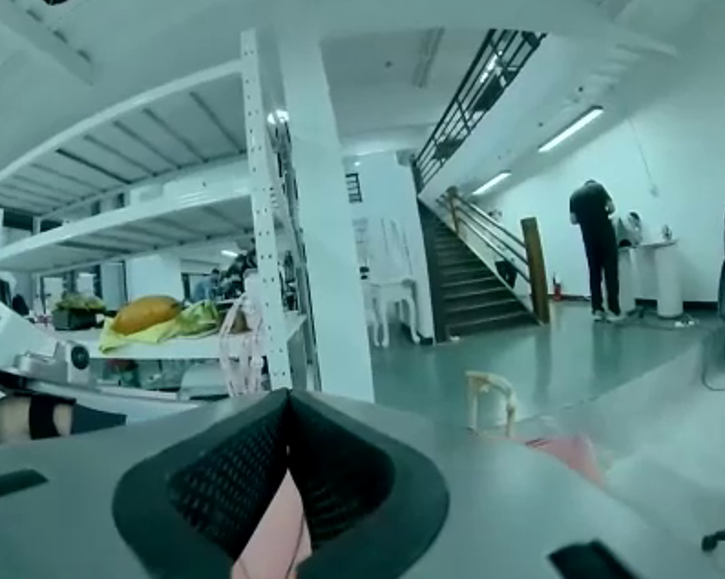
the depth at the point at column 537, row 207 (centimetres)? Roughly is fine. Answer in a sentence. The point at column 537, row 207 is at a depth of 406 centimetres.
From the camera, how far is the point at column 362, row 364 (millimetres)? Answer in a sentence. The camera is separated from the point at column 362, row 364 by 1119 millimetres.
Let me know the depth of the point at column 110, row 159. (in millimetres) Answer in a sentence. Along the camera's viewing axis, the point at column 110, row 159 is 864 millimetres out.
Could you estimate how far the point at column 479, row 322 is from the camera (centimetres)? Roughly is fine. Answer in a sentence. The point at column 479, row 322 appears at a camera distance of 337 centimetres.
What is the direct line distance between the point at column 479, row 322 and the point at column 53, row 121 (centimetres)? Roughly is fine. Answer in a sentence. The point at column 53, row 121 lies at a distance from the point at column 479, row 322 of about 474 centimetres.
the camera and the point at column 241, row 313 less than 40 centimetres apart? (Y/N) N.
